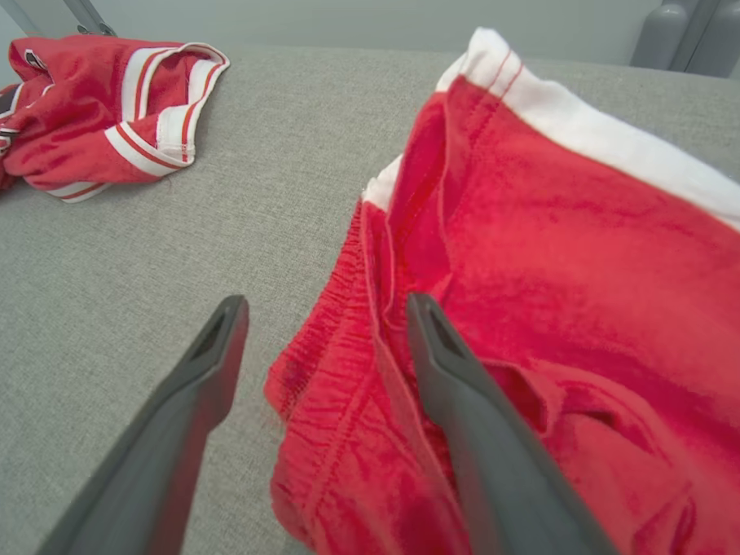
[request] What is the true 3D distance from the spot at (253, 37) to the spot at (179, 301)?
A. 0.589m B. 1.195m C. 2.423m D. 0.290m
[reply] A
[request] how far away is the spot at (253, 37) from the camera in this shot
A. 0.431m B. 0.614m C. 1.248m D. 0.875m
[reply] B
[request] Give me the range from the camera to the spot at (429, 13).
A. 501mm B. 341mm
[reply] A
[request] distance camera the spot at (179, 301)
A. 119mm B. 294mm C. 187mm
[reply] C
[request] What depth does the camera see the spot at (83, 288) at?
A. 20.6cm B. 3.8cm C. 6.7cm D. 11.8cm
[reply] A
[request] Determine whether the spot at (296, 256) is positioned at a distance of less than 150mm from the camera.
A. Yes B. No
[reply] B
